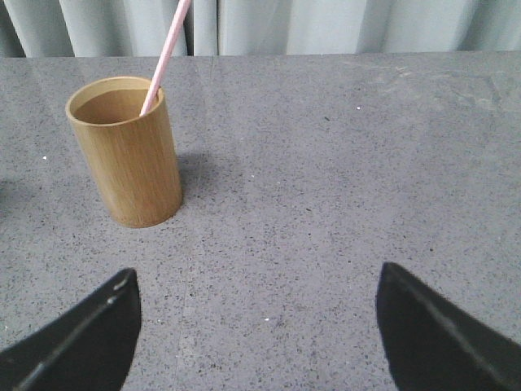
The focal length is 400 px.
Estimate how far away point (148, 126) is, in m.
0.337
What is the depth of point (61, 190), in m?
0.450
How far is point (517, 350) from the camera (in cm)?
7.2
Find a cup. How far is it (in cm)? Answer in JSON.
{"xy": [127, 147], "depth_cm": 33.6}
